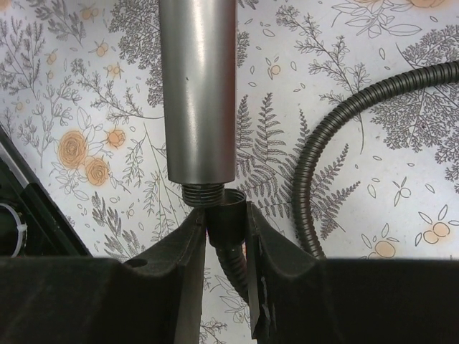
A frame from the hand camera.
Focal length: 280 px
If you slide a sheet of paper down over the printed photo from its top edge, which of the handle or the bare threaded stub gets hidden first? the handle
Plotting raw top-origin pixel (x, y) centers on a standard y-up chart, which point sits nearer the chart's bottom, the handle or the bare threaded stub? the handle
